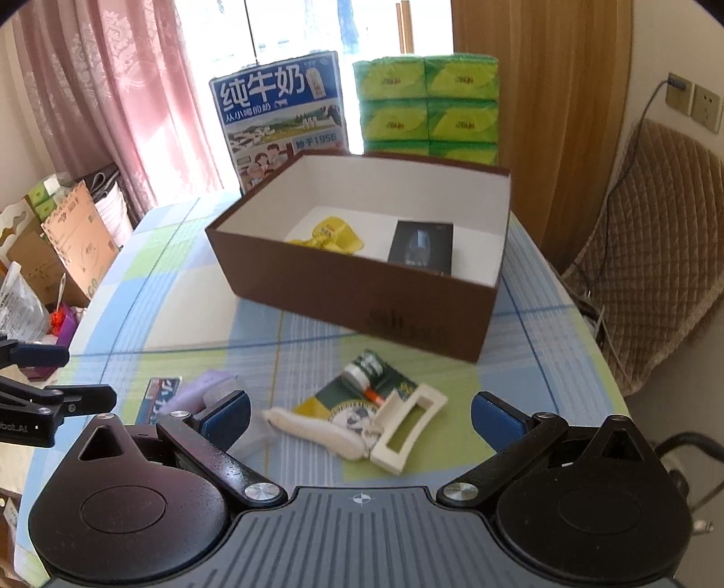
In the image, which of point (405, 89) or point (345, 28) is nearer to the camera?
point (405, 89)

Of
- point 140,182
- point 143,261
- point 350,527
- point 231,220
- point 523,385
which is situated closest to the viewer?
point 350,527

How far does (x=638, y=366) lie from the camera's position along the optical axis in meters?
0.614

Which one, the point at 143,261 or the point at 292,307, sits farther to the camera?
the point at 143,261

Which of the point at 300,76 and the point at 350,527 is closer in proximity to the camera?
the point at 350,527

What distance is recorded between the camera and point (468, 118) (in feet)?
1.724

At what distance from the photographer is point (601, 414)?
0.285 metres

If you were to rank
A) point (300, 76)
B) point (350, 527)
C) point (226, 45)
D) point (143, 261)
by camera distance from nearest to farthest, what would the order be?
1. point (350, 527)
2. point (300, 76)
3. point (143, 261)
4. point (226, 45)

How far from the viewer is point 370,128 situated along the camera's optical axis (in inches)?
22.87

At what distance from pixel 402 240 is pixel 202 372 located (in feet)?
1.016

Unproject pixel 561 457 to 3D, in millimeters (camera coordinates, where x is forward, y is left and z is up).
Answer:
(75, -55, -40)

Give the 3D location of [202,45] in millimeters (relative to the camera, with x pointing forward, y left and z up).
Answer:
(1029, 712, 1194)

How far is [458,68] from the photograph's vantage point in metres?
0.464

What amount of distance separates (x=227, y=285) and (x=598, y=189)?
3.246 feet

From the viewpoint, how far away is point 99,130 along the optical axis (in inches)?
43.16

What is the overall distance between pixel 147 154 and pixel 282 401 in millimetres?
1622

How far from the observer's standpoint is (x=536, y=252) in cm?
46.5

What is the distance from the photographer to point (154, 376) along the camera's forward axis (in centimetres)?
38.8

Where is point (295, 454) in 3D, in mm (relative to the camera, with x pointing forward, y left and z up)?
(309, 65, -140)

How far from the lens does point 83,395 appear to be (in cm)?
14.9

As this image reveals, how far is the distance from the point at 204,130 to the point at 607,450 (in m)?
1.708

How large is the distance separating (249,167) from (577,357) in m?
0.611

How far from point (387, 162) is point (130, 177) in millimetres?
1530
